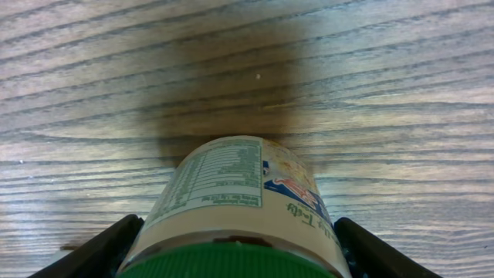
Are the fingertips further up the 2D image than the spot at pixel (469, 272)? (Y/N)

Y.

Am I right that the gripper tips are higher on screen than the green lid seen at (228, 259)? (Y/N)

Y.

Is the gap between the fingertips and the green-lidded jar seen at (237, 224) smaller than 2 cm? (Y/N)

N.

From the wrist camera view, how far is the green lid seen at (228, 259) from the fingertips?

Looks like 41 mm.

